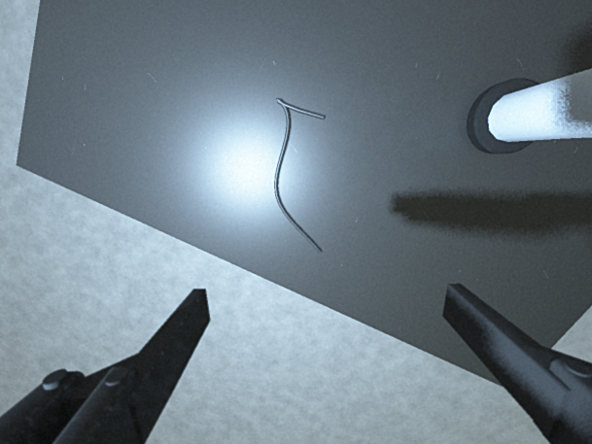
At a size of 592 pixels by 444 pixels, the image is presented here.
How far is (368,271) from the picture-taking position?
0.406 metres

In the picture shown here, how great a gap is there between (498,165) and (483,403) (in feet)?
4.902

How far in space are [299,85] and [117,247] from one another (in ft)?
3.926

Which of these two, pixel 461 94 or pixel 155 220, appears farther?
pixel 155 220

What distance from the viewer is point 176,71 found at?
13.86 inches

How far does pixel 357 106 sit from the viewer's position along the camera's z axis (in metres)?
0.347

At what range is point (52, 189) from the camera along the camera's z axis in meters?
1.118

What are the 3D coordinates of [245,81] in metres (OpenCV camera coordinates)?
(-0.068, -0.191, 0.349)

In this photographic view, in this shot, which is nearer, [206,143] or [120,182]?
[206,143]

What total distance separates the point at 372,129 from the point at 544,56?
0.223 meters

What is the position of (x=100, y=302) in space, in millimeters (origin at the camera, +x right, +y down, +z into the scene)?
(-952, 395, 1250)

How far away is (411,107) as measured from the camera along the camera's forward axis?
0.343 m

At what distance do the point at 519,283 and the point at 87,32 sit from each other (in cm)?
72.2

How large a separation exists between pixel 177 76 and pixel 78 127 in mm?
171

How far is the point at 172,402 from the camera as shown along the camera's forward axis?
4.546 feet

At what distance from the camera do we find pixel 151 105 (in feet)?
1.199

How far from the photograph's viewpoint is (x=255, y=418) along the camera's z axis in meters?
1.375

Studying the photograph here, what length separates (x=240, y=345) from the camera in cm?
125.9

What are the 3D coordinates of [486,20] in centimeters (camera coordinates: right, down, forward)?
(23.4, -24.7, 31.3)

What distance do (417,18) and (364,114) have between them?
12.3 cm
